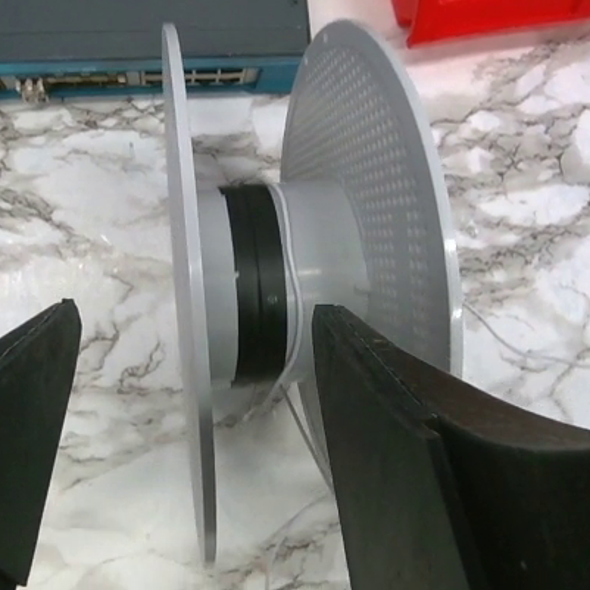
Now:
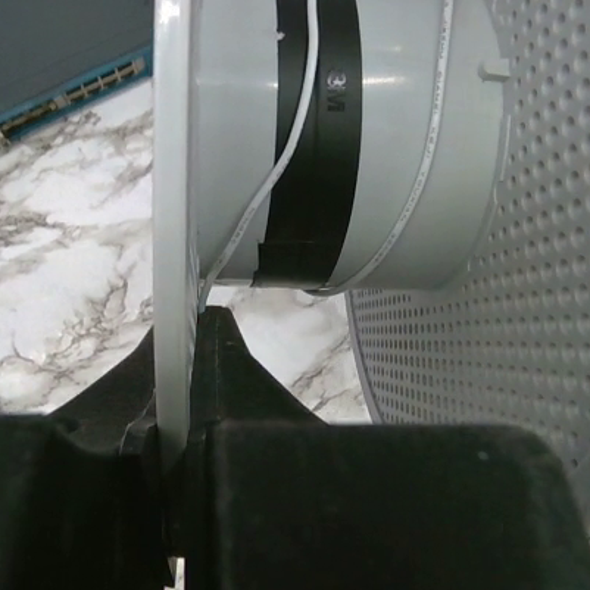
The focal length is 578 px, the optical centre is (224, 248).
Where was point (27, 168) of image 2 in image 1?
[56, 139]
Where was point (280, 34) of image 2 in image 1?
moved
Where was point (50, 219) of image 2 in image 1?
[58, 216]
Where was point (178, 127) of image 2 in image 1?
moved
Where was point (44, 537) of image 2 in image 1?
on the gripper
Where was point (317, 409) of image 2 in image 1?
out of view
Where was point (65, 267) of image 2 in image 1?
[51, 283]
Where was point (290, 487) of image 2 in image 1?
on the gripper
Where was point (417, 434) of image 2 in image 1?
on the gripper
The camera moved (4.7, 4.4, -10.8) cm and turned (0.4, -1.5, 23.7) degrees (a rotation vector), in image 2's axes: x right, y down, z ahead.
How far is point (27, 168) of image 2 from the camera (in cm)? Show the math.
Same point in image 1: (56, 139)
Lens distortion: small
Without the rotation = (56, 139) rotated by (-0.4, 1.5, -23.7) degrees = (44, 217)
Parallax in y = 217 - 168 = 49 px
Pixels from centre = 217 - 248 = -31 px
Depth = (focal length * move down - pixels from centre * move ahead) / parallax = (578 * 4.4 - (-31) * (-10.8)) / 49 = (2543.2 - 334.8) / 49 = 2208.4 / 49 = 45.1 cm
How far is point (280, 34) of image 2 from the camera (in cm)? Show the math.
Same point in image 1: it moved, so can't triangulate
Depth by eye: about 11.6 cm
